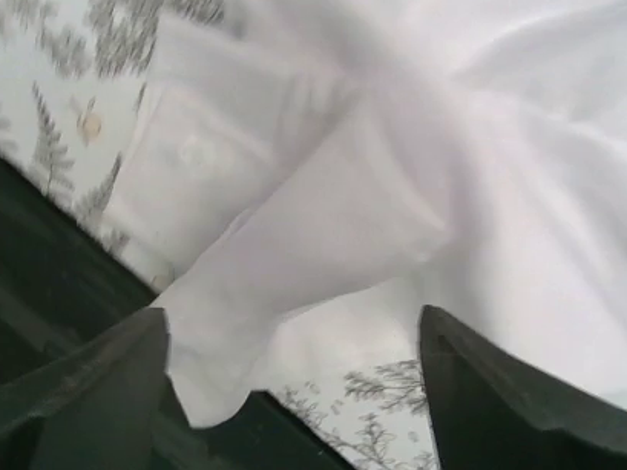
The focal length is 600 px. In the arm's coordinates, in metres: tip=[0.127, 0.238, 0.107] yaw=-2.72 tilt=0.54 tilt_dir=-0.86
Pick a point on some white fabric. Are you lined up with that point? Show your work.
White fabric: pixel (551, 164)
Going straight down, the gripper lands at: (337, 209)
Offset right in the image ≈ 0.077 m
Offset up in the image ≈ 0.021 m
Image right, in the arm's axes = (cos(yaw), sin(yaw)) = (cos(-2.72), sin(-2.72)) = (-0.912, -0.409)
Image up, in the arm's axes = (-sin(yaw), cos(yaw)) = (0.409, -0.912)
Move = offset right × image right + offset up × image up = 0.077 × (-0.912, -0.409) + 0.021 × (0.409, -0.912) = (-0.062, -0.051) m
New position = tip + move = (0.127, 0.238) + (-0.062, -0.051) = (0.065, 0.187) m
Distance to move = √((-0.062)² + (-0.051)²) = 0.080 m
Lined up (within 0.02 m)? 0.080 ≥ 0.02, so no
